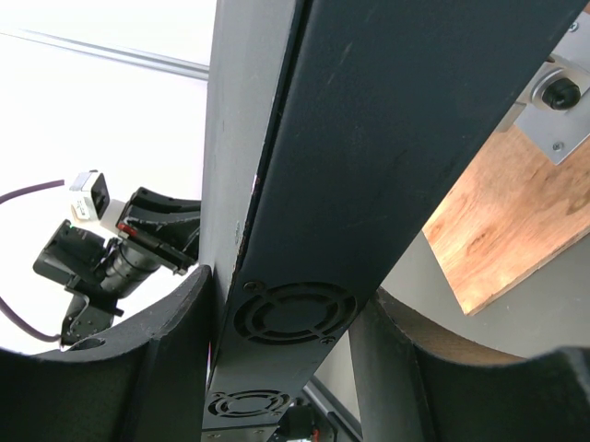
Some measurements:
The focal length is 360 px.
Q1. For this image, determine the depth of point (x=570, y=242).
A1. 30.7 cm

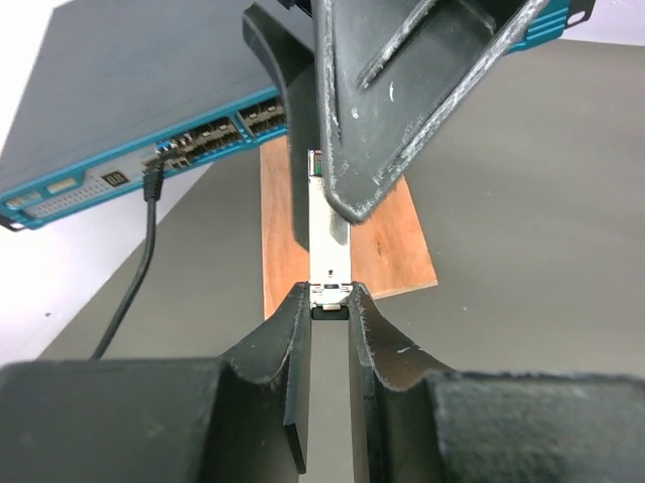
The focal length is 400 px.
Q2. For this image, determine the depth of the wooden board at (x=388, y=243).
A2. 51.7 cm

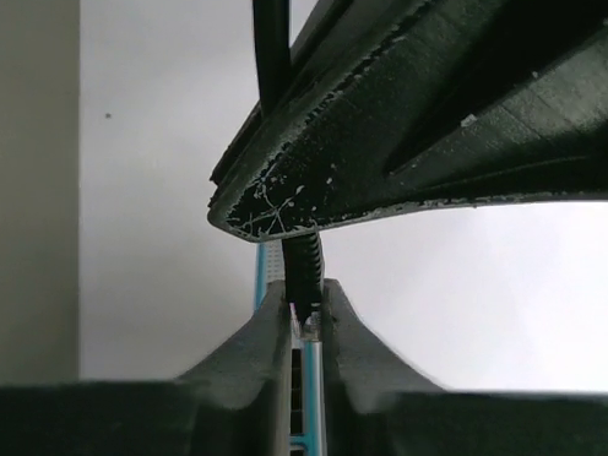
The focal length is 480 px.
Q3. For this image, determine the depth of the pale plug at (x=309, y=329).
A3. 13.7 cm

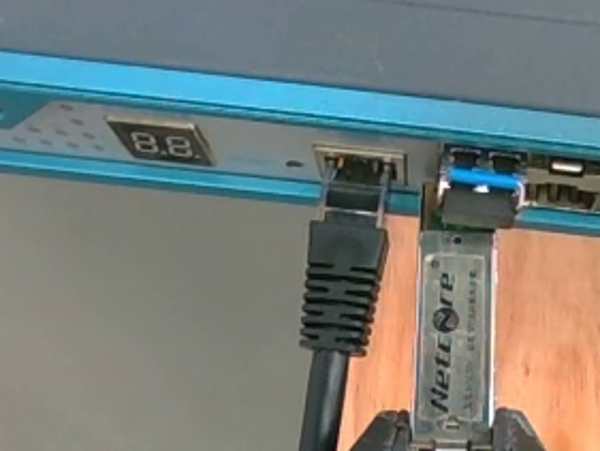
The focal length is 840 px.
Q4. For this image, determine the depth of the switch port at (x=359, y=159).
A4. 15.1 cm

